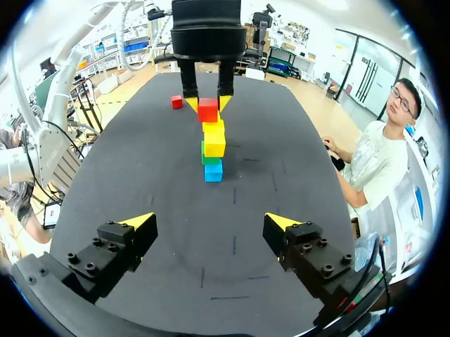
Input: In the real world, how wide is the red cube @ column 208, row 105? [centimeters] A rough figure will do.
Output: 3 centimeters
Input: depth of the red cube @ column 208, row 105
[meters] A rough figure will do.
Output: 0.21 meters
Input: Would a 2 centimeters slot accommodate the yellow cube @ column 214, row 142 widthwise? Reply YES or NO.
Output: NO
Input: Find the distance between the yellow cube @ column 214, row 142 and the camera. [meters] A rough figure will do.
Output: 0.21 meters
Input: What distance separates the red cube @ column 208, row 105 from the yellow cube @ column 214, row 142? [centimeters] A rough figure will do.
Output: 6 centimeters
